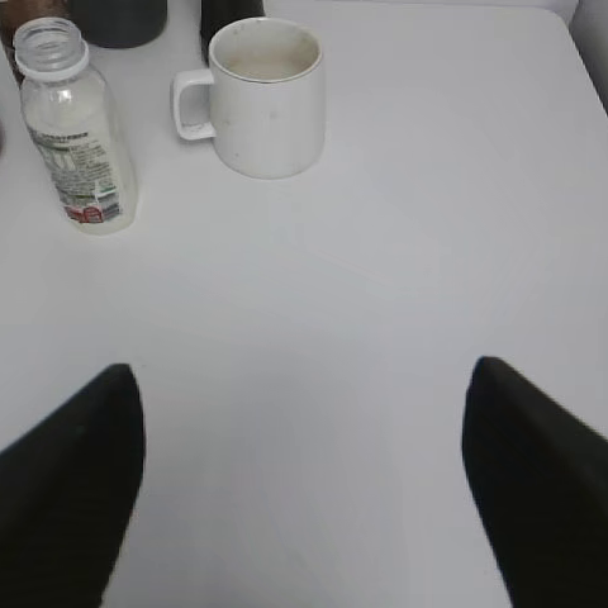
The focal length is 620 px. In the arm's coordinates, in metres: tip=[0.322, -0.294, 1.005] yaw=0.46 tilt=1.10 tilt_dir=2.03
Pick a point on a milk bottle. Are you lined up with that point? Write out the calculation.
Milk bottle: pixel (75, 126)
Going straight down, the gripper lands: below the picture
Gap right in the picture ≈ -0.132 m
Gap up in the picture ≈ 0.247 m
Picture right, in the arm's axes = (cos(yaw), sin(yaw)) = (cos(0.46), sin(0.46)) = (0.896, 0.444)
Picture up, in the arm's axes = (-sin(yaw), cos(yaw)) = (-0.444, 0.896)
Move = gap right × picture right + gap up × picture up = -0.132 × (0.896, 0.444) + 0.247 × (-0.444, 0.896) = (-0.228, 0.163) m
Goal = tip + move = (0.322, -0.294) + (-0.228, 0.163) = (0.094, -0.131) m
Distance to move = √((-0.228)² + 0.163²) = 0.280 m
Lined up (within 0.02 m)? 0.280 ≥ 0.02, so no
